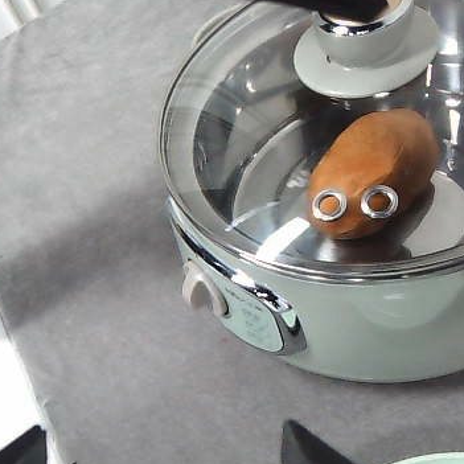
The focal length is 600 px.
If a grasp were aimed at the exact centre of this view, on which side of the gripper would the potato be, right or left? Right
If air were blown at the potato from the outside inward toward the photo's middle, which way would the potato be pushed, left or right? Left
